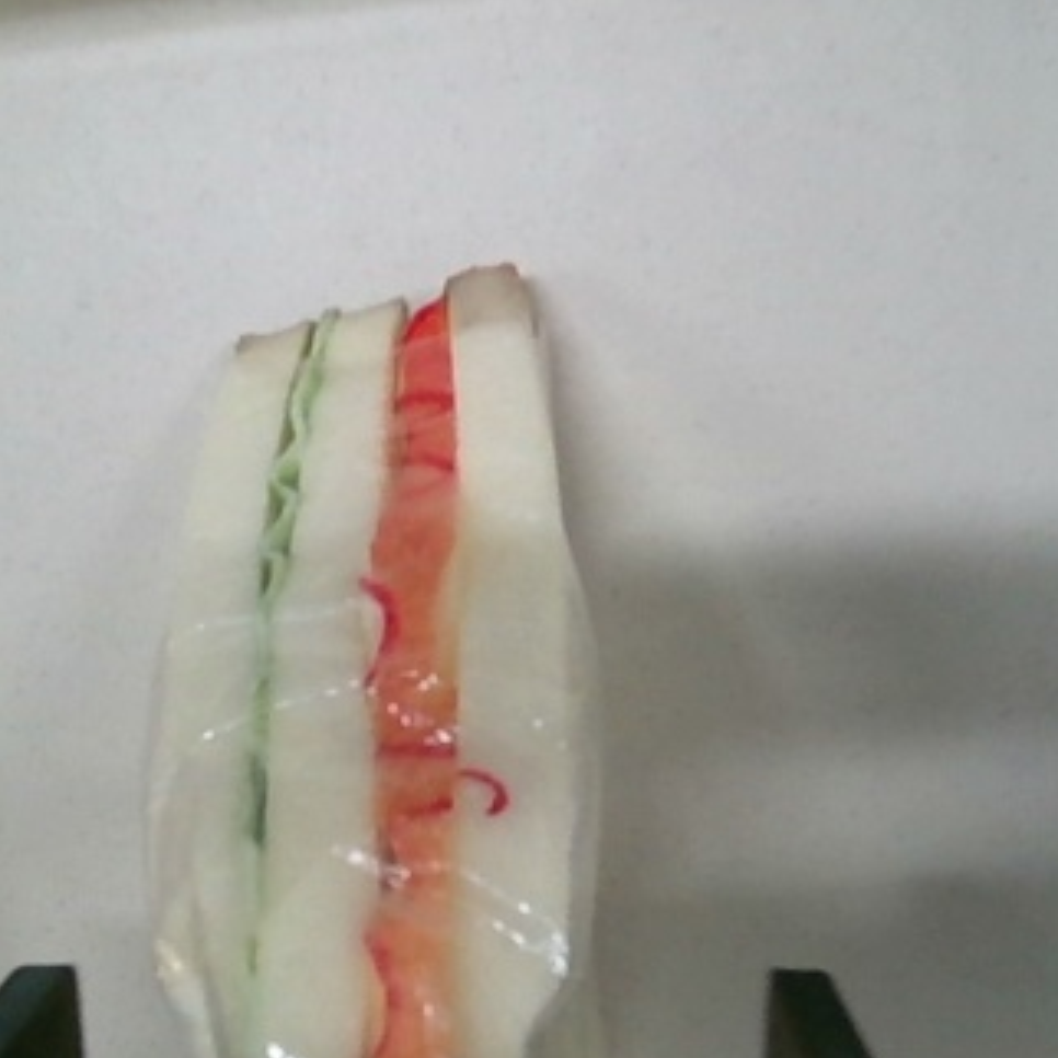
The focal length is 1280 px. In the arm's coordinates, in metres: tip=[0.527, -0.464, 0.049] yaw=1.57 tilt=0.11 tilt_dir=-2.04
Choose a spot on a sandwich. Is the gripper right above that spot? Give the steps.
Sandwich: at (392, 832)
Going straight down, the gripper lands at: (433, 996)
Offset right in the picture ≈ 0.000 m
Offset up in the picture ≈ 0.029 m
Picture right, in the arm's axes = (cos(yaw), sin(yaw)) = (cos(1.57), sin(1.57)) = (0.001, 1.000)
Picture up, in the arm's axes = (-sin(yaw), cos(yaw)) = (-1.000, 0.001)
Move = offset right × picture right + offset up × picture up = 0.000 × (0.001, 1.000) + 0.029 × (-1.000, 0.001) = (-0.029, 0.000) m
Target = tip + move = (0.527, -0.464) + (-0.029, 0.000) = (0.498, -0.464) m
Length of the move = √((-0.029)² + 0.000²) = 0.029 m
Lined up (within 0.02 m)? 0.029 ≥ 0.02, so no
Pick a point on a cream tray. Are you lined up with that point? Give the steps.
Cream tray: at (1043, 277)
Going straight down, the gripper lands at: (433, 996)
Offset right in the picture ≈ 0.086 m
Offset up in the picture ≈ 0.093 m
Picture right, in the arm's axes = (cos(yaw), sin(yaw)) = (cos(1.57), sin(1.57)) = (0.001, 1.000)
Picture up, in the arm's axes = (-sin(yaw), cos(yaw)) = (-1.000, 0.001)
Move = offset right × picture right + offset up × picture up = 0.086 × (0.001, 1.000) + 0.093 × (-1.000, 0.001) = (-0.093, 0.086) m
Target = tip + move = (0.527, -0.464) + (-0.093, 0.086) = (0.434, -0.378) m
Length of the move = √((-0.093)² + 0.086²) = 0.127 m
Lined up (within 0.02 m)? 0.127 ≥ 0.02, so no
